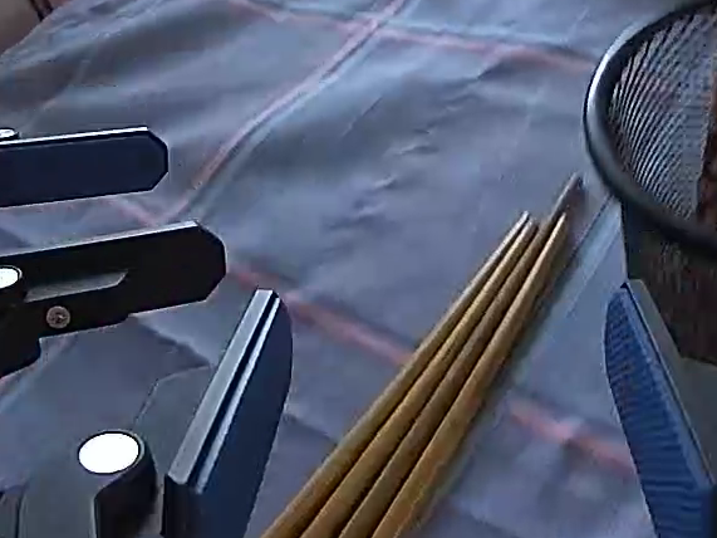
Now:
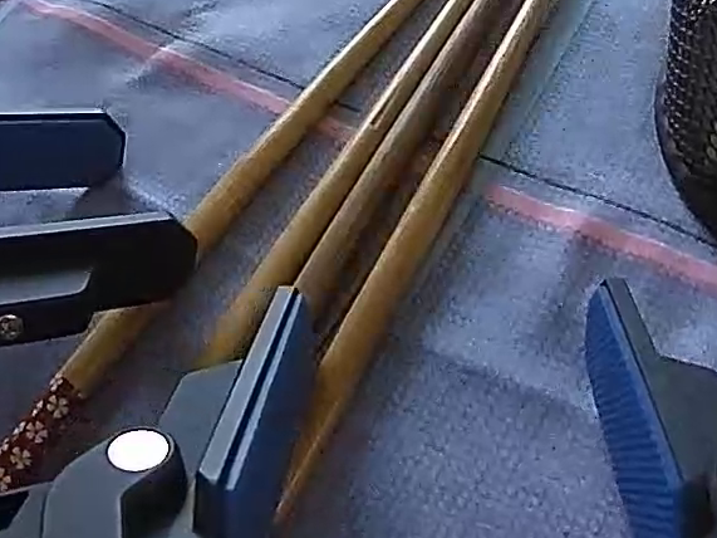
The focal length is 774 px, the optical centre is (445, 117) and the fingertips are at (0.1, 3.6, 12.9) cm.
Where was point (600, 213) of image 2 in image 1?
[584, 427]
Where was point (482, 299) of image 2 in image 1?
[501, 480]
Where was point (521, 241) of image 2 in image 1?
[530, 443]
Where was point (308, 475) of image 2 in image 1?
out of view
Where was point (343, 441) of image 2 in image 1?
out of view
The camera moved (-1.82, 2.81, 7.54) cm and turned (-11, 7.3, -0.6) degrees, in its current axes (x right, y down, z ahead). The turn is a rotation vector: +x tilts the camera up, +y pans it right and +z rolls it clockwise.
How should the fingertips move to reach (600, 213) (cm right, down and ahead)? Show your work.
Match in image 1: (584, 427)
Lens distortion: large, but it has little effect on this depth
Corrected for the turn = (584, 427) rotated by (11, -7.3, 0.6) degrees = (477, 263)
Disparity in x = 477 - 600 = -123 px
Pixels from centre = 477 - 445 = 32 px
Depth = (focal length * move right - pixels from centre * move ahead) / disparity = (774 * (-1.82) - 32 * 7.54) / (-123) = (-1408.68 - 241.28) / (-123) = -1649.96 / (-123) = 13.4 cm
Right of the camera = (x - centre x) * depth / focal length = (600 - 445) * 13.4 / 774 = 2.7 cm
Down from the camera = (y - centre y) * depth / focal length = (213 - 117) * 13.4 / 774 = 1.7 cm
Offset = (right, down, depth) - fingertips = (2.7, 1.7, 13.4) - (0.1, 3.6, 12.9) = (2.6, -1.9, 0.5) cm
Between the fingers? maybe
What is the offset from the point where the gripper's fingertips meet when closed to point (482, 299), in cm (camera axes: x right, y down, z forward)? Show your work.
Match in image 1: (501, 480)
Lens distortion: large, but it has little effect on this depth
Corrected for the turn = (501, 480) rotated by (11, -7.3, 0.6) degrees = (399, 311)
Disparity in x = 399 - 482 = -83 px
Pixels from centre = 399 - 445 = -46 px
Depth = (focal length * move right - pixels from centre * move ahead) / disparity = (774 * (-1.82) - (-46) * 7.54) / (-83) = (-1408.68 - (-346.84)) / (-83) = -1061.84 / (-83) = 12.8 cm
Right of the camera = (x - centre x) * depth / focal length = (482 - 445) * 12.8 / 774 = 0.6 cm
Down from the camera = (y - centre y) * depth / focal length = (299 - 117) * 12.8 / 774 = 3.0 cm
Offset = (right, down, depth) - fingertips = (0.6, 3.0, 12.8) - (0.1, 3.6, 12.9) = (0.5, -0.6, -0.1) cm
Between the fingers? yes
